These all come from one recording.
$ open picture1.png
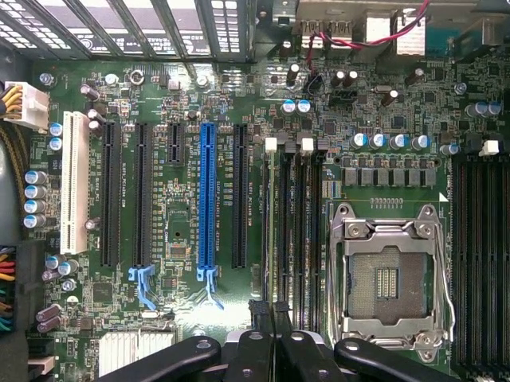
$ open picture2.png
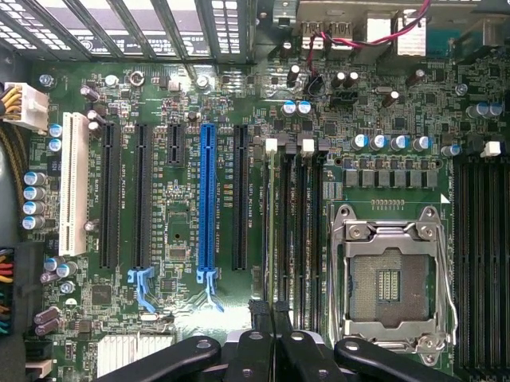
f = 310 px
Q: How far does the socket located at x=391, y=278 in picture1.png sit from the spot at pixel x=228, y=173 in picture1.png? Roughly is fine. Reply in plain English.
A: Just about 13 cm.
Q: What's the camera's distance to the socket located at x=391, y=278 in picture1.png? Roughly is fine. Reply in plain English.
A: It's roughly 20 cm from the lens.
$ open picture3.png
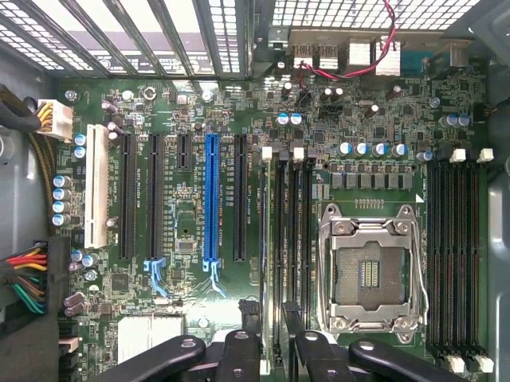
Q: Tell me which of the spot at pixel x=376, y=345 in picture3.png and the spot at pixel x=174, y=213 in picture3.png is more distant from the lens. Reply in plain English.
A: The spot at pixel x=174, y=213 in picture3.png is the farther one.
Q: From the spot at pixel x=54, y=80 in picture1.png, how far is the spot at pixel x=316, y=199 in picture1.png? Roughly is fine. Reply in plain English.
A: Straight line: 19 cm.
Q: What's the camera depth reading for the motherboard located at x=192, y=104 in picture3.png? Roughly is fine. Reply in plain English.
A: Looks like 23 cm.
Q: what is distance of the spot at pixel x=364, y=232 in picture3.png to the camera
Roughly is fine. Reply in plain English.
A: I'd estimate 23 cm.
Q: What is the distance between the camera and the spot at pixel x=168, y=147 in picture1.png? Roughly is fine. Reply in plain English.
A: 20 cm, roughly.
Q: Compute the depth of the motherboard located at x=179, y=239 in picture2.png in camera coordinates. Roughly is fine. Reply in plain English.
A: Depth: 20 cm.
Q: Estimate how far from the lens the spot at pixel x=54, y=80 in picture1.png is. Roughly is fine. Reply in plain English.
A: About 20 cm.
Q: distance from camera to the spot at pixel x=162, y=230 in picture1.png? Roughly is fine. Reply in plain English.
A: Depth: 20 cm.
